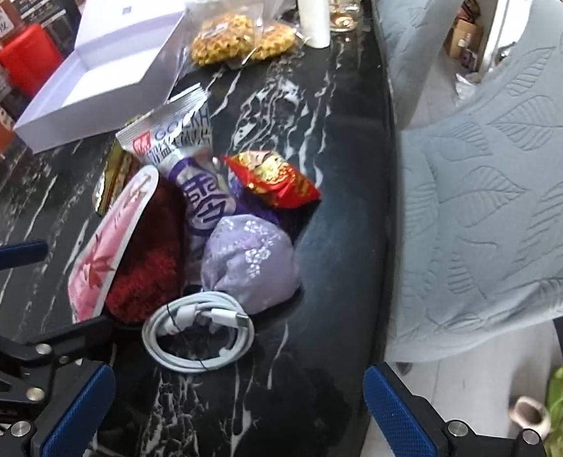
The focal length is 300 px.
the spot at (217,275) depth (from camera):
0.17 m
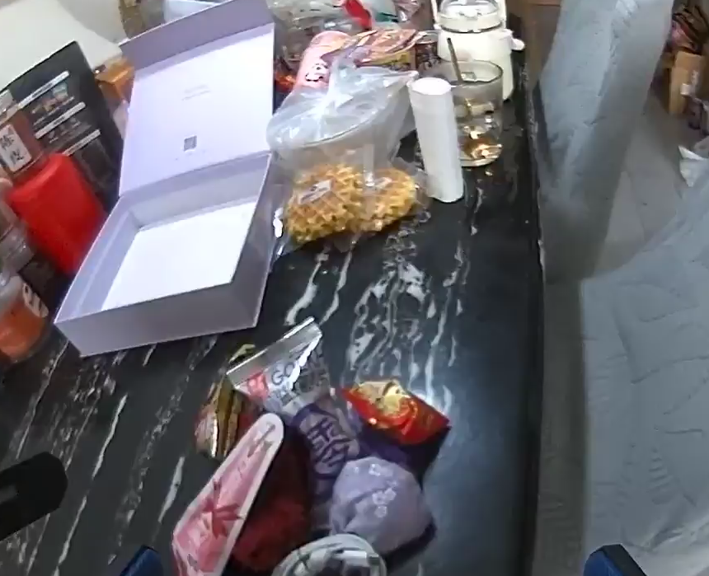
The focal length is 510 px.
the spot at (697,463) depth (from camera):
0.37 m
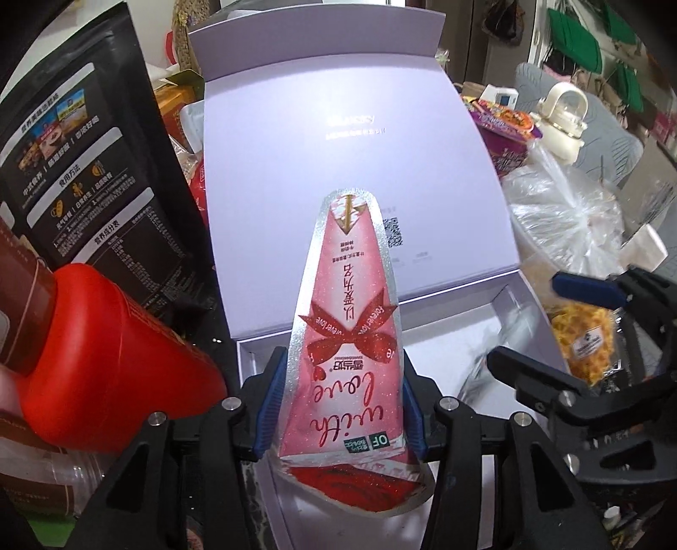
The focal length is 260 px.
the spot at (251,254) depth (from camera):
0.15 m
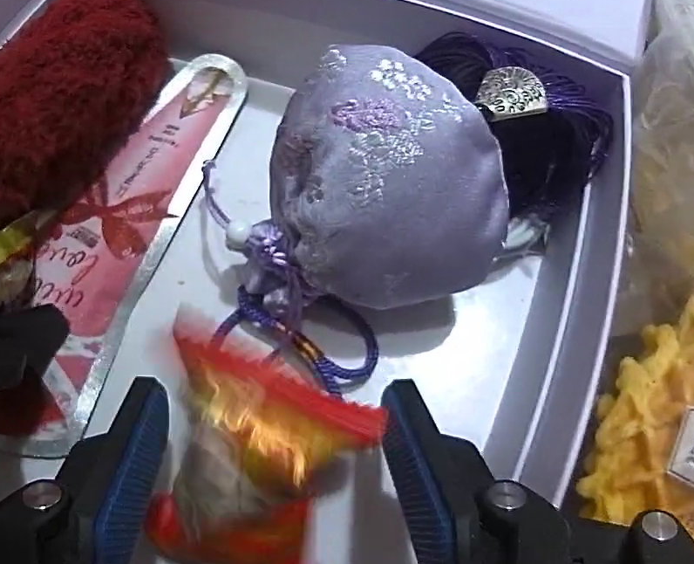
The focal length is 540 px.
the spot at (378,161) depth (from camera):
0.11 m
